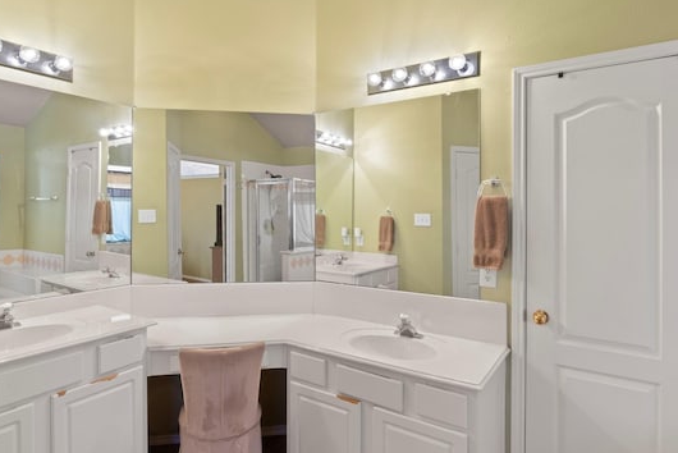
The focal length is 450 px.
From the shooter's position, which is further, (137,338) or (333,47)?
(333,47)

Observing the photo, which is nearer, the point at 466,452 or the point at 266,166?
the point at 466,452

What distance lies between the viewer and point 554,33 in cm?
200

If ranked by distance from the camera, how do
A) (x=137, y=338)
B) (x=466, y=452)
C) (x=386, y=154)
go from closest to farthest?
1. (x=466, y=452)
2. (x=137, y=338)
3. (x=386, y=154)

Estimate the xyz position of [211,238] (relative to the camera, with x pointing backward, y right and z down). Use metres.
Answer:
(-2.63, -0.76, 0.07)

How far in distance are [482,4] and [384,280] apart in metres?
1.46

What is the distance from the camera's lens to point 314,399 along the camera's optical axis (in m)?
2.09

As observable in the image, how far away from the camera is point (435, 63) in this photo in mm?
2276

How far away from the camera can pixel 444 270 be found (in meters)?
2.29

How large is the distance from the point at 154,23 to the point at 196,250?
1.35m

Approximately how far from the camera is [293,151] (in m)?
2.68

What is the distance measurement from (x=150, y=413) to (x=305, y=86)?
2.18 m

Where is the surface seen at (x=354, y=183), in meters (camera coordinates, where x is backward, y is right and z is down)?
(-2.54, 0.09, -0.24)

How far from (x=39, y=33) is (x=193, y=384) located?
1902 millimetres

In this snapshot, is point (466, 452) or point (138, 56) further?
point (138, 56)

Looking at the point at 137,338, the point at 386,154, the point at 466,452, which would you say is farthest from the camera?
the point at 386,154

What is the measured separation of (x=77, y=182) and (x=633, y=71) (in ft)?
8.74

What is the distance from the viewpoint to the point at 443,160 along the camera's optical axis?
2278 mm

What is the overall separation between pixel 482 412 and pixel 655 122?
1323mm

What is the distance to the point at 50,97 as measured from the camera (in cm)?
221

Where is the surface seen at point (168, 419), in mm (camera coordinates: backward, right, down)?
(-2660, -1035, 1163)

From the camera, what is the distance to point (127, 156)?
2498 millimetres

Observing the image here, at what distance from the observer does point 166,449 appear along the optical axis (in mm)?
2593
